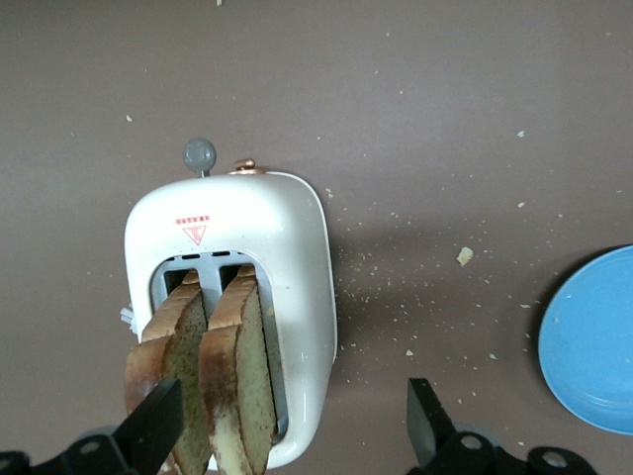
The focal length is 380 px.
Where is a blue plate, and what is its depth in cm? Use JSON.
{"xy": [586, 338], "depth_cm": 39.3}
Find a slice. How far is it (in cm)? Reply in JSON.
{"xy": [235, 391], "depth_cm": 19.3}
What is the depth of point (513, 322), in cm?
40.5
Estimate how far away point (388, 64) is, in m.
0.379
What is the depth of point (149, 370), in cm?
20.1
